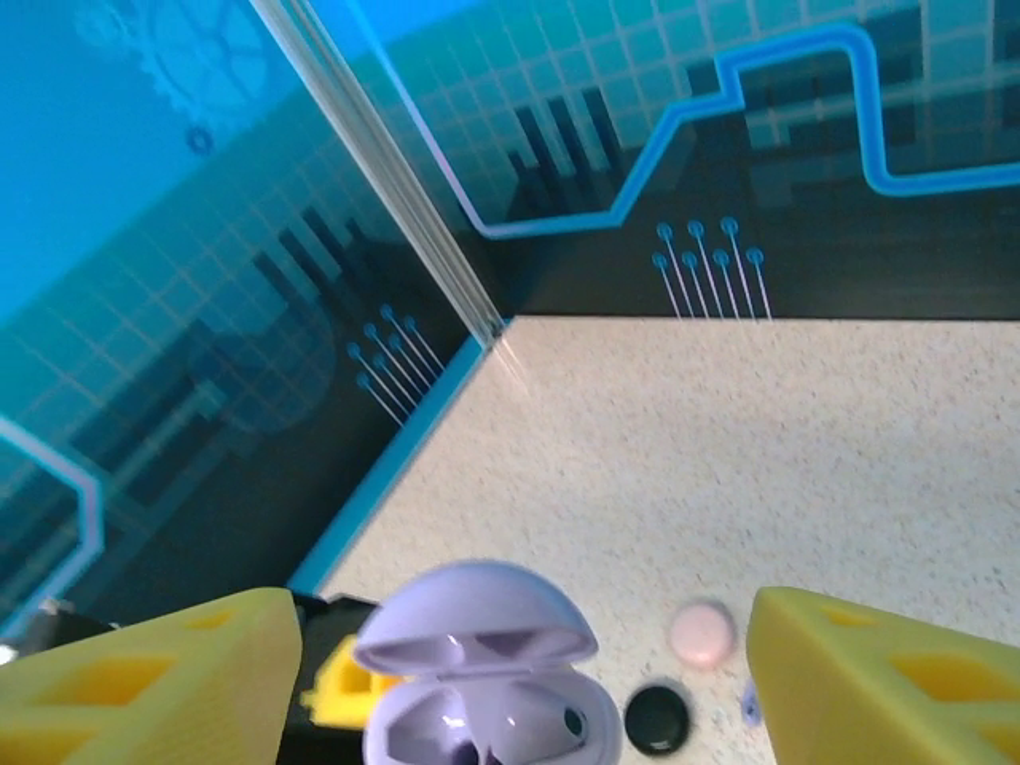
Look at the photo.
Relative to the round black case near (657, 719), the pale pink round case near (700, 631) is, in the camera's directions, 39 millimeters to the right, 52 millimeters up and 29 millimeters forward.
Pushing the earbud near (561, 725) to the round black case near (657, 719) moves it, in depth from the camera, farther
